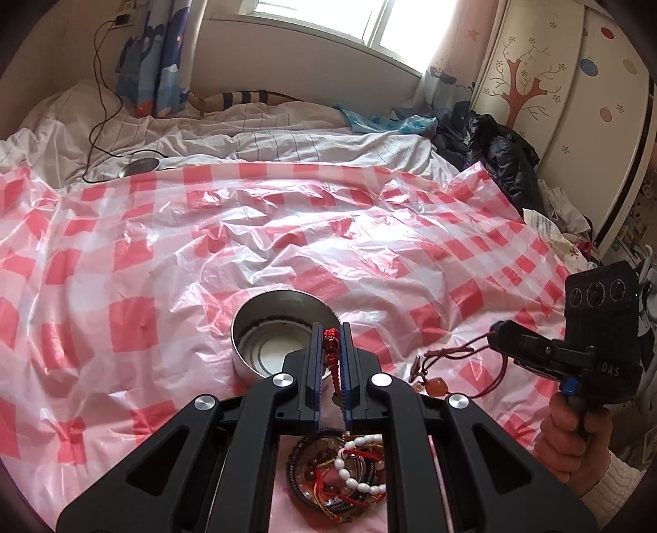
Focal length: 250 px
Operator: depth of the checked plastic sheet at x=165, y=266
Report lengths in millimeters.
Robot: 244 mm
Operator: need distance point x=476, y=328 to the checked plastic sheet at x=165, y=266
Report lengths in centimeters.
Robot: 43.1 cm
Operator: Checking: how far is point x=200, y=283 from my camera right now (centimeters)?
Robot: 26.2 cm
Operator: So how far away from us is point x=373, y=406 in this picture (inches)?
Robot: 2.8 in
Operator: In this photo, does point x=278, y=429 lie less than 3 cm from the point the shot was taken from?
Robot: no
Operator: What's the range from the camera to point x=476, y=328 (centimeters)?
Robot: 33.3 cm
